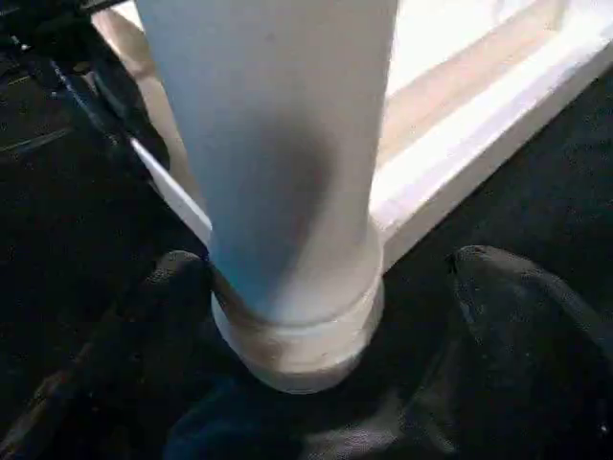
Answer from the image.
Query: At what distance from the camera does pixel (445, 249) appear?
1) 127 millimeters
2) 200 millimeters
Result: 2
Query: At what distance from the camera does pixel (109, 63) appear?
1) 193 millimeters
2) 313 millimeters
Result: 1
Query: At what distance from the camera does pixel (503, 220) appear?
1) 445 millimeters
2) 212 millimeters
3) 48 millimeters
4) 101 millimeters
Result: 2
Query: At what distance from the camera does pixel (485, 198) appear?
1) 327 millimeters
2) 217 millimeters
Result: 2
